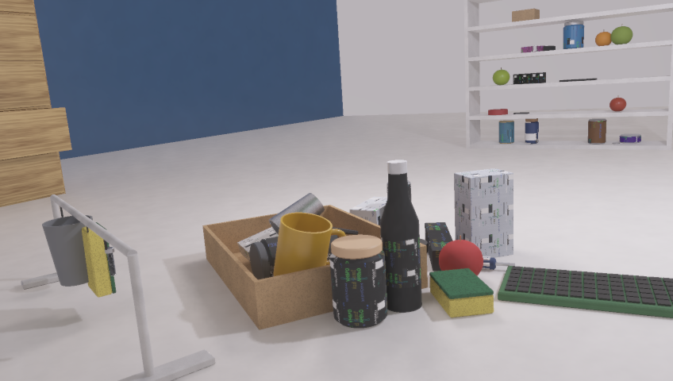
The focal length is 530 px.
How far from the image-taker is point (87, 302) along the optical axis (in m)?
0.941

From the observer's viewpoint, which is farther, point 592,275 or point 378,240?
point 592,275

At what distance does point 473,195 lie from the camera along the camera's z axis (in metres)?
0.999

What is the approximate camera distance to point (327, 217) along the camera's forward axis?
124.6cm

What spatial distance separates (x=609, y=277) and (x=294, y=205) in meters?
0.563

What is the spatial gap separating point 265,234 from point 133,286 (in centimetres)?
46.6

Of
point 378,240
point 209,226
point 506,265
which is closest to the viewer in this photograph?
point 378,240

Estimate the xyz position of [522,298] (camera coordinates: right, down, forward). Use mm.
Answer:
(288, 168, 820)

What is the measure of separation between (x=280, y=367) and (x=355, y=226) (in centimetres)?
48.1

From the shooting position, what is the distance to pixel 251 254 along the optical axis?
0.955 m

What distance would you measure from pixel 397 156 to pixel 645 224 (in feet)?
4.657

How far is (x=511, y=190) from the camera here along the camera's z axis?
3.343 feet

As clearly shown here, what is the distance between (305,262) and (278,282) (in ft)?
0.202

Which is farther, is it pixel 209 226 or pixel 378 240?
pixel 209 226

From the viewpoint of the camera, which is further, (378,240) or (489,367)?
(378,240)

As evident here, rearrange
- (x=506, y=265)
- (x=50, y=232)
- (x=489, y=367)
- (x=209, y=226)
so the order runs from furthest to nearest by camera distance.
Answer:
1. (x=209, y=226)
2. (x=506, y=265)
3. (x=50, y=232)
4. (x=489, y=367)

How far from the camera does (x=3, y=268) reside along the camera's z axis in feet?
3.849

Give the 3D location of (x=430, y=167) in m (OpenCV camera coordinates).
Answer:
(0.385, -0.096, 2.166)

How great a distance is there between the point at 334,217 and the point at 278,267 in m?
0.383

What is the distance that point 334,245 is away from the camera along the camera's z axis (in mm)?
771

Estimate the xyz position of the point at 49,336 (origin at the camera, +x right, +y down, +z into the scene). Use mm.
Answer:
(-442, 224, 815)

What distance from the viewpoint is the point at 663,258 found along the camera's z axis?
38.30 inches

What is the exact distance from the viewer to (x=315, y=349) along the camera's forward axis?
2.358 feet
